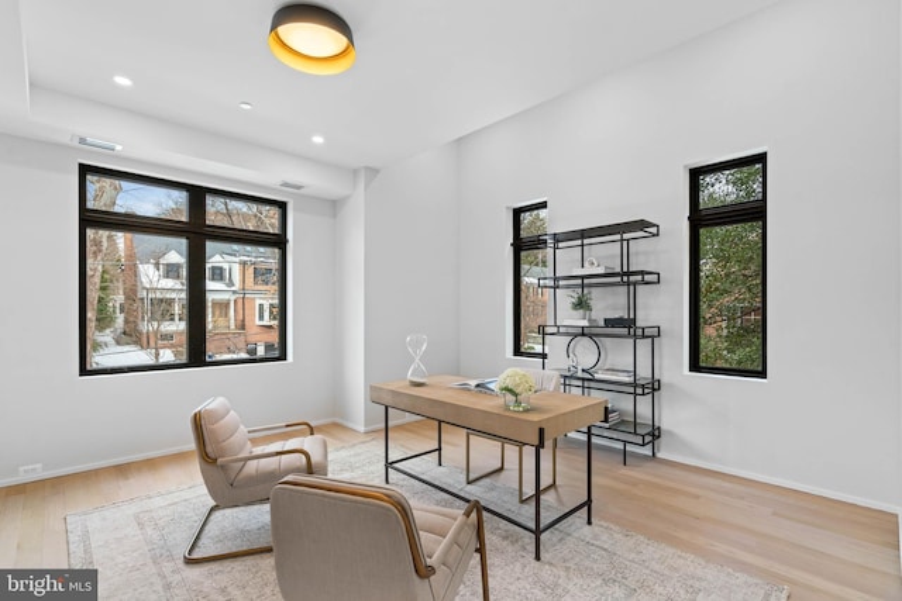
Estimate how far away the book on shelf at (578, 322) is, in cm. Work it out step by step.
Edges: (562, 322), (599, 322)
Physical size: about 35.0 cm
Size in pixels = 599 - 562 = 37 px
Focal length: about 450 px
Depth = focal length * physical size / size in pixels = 450 * 35.0 / 37 = 425.7 cm
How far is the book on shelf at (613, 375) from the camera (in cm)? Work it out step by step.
Edges: (592, 372), (634, 376)
Physical size: about 38.2 cm
Size in pixels = sqrt((634 - 592)^2 + (376 - 372)^2) = 42 px
Depth = focal length * physical size / size in pixels = 450 * 38.2 / 42 = 409.3 cm
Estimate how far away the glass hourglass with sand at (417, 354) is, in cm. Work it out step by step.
Edges: (416, 333), (416, 386)
Physical size: about 38.6 cm
Size in pixels = 386 - 333 = 53 px
Depth = focal length * physical size / size in pixels = 450 * 38.6 / 53 = 327.7 cm
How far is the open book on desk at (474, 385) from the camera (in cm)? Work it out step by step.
Edges: (451, 385), (496, 385)
Physical size: about 32.2 cm
Size in pixels = 496 - 451 = 45 px
Depth = focal length * physical size / size in pixels = 450 * 32.2 / 45 = 322.0 cm
